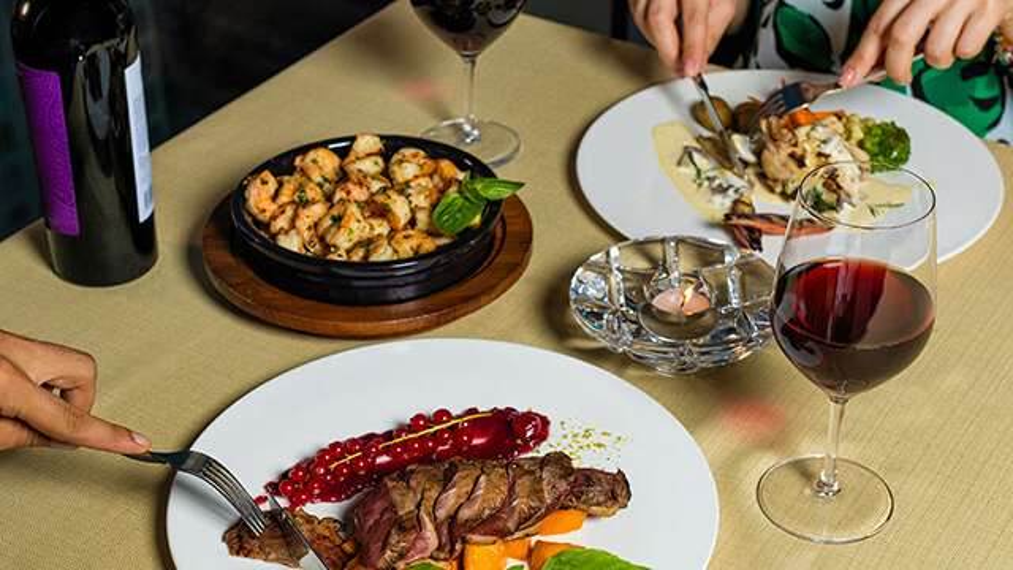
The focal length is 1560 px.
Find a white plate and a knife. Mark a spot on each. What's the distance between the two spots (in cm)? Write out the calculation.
White plate: pixel (668, 212), depth ≈ 104.5 cm
Knife: pixel (716, 116), depth ≈ 111.9 cm
Offset in the image plane ≈ 8.4 cm
Depth offset = 111.9 - 104.5 = 7.4 cm
Straight-line distance = √(offset in the image plane² + depth offset²) = √(8.4² + 7.4²) = 11.2 cm
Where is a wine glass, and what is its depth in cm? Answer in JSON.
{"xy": [849, 330], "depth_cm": 77.8}
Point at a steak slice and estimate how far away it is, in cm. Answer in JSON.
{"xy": [480, 502], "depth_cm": 79.6}
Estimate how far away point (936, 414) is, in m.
0.893
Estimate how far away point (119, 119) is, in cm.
92.2
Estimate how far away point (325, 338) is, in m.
0.945
